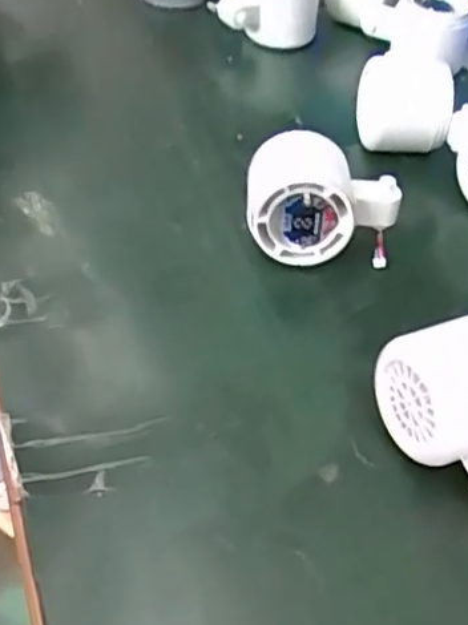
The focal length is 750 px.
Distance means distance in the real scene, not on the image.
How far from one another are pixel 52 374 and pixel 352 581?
0.170 meters

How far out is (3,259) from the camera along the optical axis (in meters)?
0.420

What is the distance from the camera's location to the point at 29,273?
0.417 metres

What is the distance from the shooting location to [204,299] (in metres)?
0.420

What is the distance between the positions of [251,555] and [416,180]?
327mm

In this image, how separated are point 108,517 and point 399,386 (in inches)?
5.36

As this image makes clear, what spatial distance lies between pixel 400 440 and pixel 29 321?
7.59 inches

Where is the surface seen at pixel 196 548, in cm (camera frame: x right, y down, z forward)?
(-1.5, 9.4, 29.1)

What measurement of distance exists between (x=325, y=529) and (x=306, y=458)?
0.127 ft

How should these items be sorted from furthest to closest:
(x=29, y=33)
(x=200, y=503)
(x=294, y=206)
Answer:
(x=29, y=33)
(x=294, y=206)
(x=200, y=503)

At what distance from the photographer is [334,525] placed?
309 mm

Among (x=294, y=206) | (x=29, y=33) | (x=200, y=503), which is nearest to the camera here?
(x=200, y=503)

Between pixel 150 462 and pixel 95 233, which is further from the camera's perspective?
pixel 95 233

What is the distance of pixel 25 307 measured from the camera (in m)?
0.396

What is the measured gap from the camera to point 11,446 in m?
0.326

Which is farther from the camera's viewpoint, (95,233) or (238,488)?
(95,233)

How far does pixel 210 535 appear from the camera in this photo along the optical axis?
298 mm

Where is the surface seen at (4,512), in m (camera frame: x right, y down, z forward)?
(-0.302, 0.267, 0.994)

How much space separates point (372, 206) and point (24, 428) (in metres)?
0.221

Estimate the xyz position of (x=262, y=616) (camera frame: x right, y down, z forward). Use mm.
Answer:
(11, 115, 273)

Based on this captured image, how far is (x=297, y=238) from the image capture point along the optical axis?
0.428m

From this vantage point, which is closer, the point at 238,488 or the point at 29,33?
the point at 238,488

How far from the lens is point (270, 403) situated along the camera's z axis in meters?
0.361
